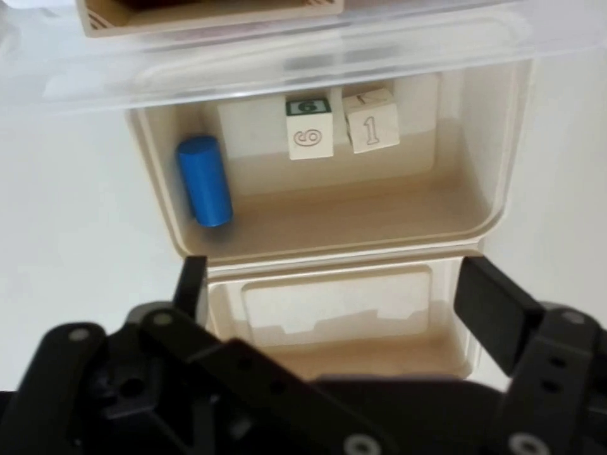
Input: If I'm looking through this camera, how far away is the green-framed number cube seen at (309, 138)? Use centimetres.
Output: 33.3 centimetres
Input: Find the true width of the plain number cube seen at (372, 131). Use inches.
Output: 1.4 inches
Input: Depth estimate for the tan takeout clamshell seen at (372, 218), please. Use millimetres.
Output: 363 millimetres
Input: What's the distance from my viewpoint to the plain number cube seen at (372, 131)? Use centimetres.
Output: 33.5 centimetres
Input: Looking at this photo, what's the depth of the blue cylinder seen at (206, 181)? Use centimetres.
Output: 33.9 centimetres
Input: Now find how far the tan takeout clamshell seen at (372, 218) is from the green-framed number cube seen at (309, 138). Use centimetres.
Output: 8.4 centimetres
